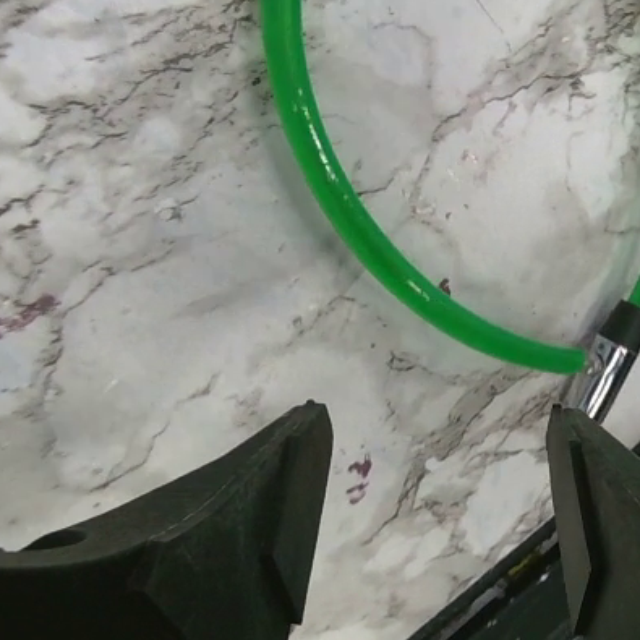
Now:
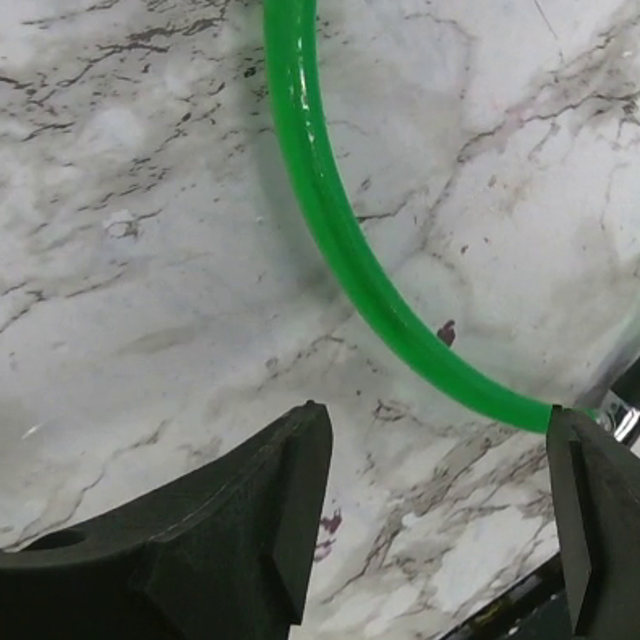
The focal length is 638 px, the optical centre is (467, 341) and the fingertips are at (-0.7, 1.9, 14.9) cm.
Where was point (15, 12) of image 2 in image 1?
[80, 51]
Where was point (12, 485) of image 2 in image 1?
[98, 432]
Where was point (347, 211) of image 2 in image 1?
[350, 190]
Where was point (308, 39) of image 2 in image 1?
[299, 51]
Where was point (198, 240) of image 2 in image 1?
[228, 219]
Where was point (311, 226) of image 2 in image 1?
[323, 205]
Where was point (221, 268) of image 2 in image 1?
[248, 241]
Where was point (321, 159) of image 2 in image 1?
[324, 149]
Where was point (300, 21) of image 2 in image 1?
[291, 38]
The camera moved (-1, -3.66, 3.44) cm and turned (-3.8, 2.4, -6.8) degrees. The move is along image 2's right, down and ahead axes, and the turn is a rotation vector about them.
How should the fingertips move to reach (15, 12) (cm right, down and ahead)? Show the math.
Same point in image 1: (80, 51)
Lens distortion: small
With the camera's turn undone = (80, 51) rotated by (3.8, -2.4, 6.8) degrees = (70, -59)
Parallax in y = -59 − 12 = -71 px
Pixels from centre = -59 − 341 = -400 px
Depth = (focal length × move down − pixels from centre × move ahead) ÷ parallax = (638 × (-3.66) − (-400) × 3.44) ÷ (-71) = (-2335.08 − (-1376)) ÷ (-71) = -959.08 ÷ (-71) = 13.5 cm
Right of the camera ≈ -9.7 cm
Down from the camera ≈ -7.1 cm
From the fingertips = (right, down, depth) − fingertips = (-9.7, -7.1, 13.5) − (-0.7, 1.9, 14.9) = (-9.0, -9.0, -1.4) cm
Is that point where the fingertips would close? no
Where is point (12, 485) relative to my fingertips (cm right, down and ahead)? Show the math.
Same point in image 1: (98, 432)
Lens distortion: small
With the camera's turn undone = (98, 432) rotated by (3.8, -2.4, 6.8) degrees = (58, 344)
Parallax in y = 344 − 485 = -141 px
Pixels from centre = 344 − 341 = 3 px
Depth = (focal length × move down − pixels from centre × move ahead) ÷ parallax = (638 × (-3.66) − 3 × 3.44) ÷ (-141) = (-2335.08 − 10.32) ÷ (-141) = -2345.4 ÷ (-141) = 16.6 cm
Right of the camera ≈ -12.0 cm
Down from the camera ≈ 3.8 cm
From the fingertips = (right, down, depth) − fingertips = (-12.0, 3.8, 16.6) − (-0.7, 1.9, 14.9) = (-11.3, 1.9, 1.7) cm
Is that point where the fingertips would close? no
